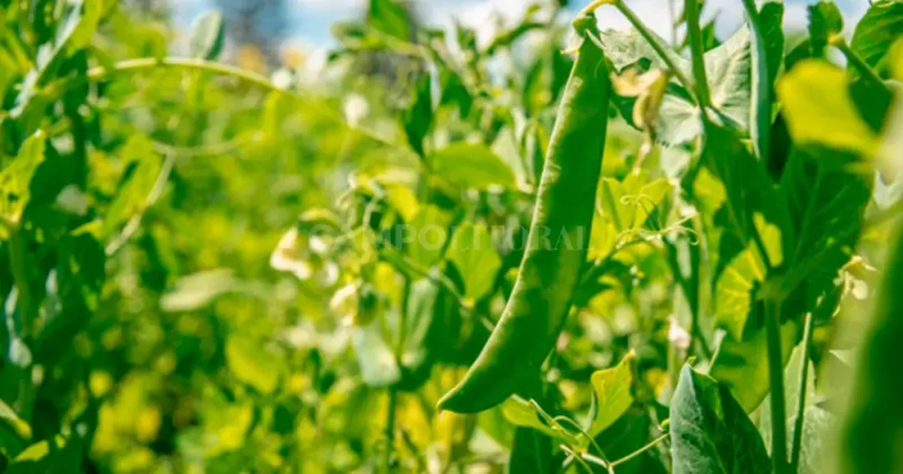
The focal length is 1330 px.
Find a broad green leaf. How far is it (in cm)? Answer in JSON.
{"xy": [821, 218], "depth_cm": 27.9}
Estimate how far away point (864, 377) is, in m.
0.184
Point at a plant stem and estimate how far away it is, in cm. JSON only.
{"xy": [776, 385], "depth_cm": 26.8}
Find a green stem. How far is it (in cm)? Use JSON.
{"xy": [801, 396], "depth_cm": 29.0}
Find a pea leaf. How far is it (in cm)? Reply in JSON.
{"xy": [713, 430], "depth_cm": 28.0}
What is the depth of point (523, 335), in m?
0.273
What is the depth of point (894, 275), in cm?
18.4
